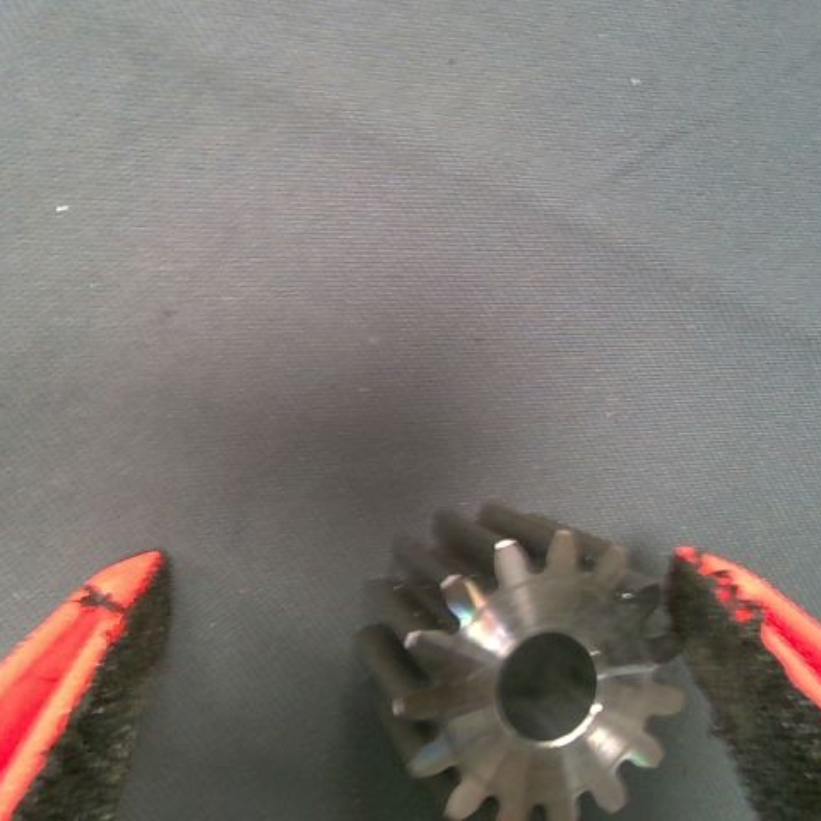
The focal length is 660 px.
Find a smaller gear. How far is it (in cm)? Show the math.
Pixel: (532, 686)
Endpoints: (383, 694), (662, 634)
Size in pixels = sqrt((662 - 383)**2 + (694 - 634)**2) = 285 px
True size ~ 3.9 cm
Distance from the camera = focal length * true size / size in pixels = 660 * 3.9 / 285 = 9.0 cm
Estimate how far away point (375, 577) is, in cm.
10.9
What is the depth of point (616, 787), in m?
0.085
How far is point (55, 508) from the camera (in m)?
0.098
